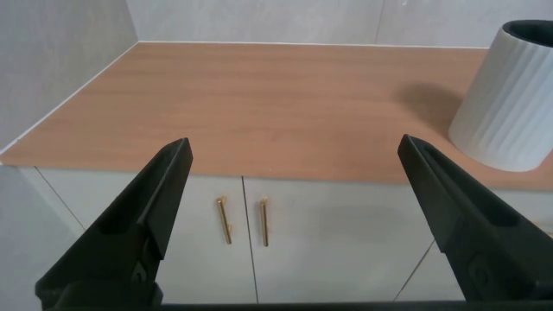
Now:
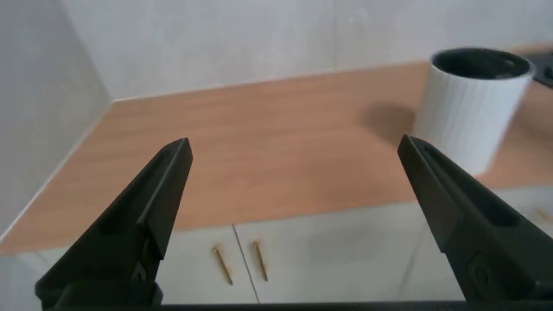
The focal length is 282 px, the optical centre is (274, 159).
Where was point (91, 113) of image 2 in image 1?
[114, 48]
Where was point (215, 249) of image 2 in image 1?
[220, 200]
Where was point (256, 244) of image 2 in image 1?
[263, 203]
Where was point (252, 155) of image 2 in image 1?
[275, 111]
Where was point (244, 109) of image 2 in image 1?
[272, 67]
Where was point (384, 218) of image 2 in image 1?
[408, 201]
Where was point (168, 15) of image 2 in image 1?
out of view
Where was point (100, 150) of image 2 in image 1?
[118, 85]
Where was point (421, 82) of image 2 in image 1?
[470, 69]
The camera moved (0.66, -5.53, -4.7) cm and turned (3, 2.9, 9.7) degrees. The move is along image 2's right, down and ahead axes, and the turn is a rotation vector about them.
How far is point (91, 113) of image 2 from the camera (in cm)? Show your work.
In image 1: (114, 48)
Lens distortion: small
Without the rotation = (114, 48) rotated by (-3, -2.9, -9.7) degrees = (82, 91)
Disparity in y = 91 - 113 = -22 px
Pixels from centre = 91 - 159 = -68 px
Depth = (focal length * move down - pixels from centre * move ahead) / disparity = (282 * (-5.53) - (-68) * (-4.7)) / (-22) = (-1559.46 - 319.6) / (-22) = -1879.06 / (-22) = 85.4 cm
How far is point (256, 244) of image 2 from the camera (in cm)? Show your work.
In image 1: (263, 203)
Lens distortion: small
Without the rotation = (263, 203) rotated by (-3, -2.9, -9.7) degrees = (257, 221)
Disparity in y = 221 - 244 = -23 px
Pixels from centre = 221 - 159 = 62 px
Depth = (focal length * move down - pixels from centre * move ahead) / disparity = (282 * (-5.53) - 62 * (-4.7)) / (-23) = (-1559.46 - (-291.4)) / (-23) = -1268.06 / (-23) = 55.1 cm
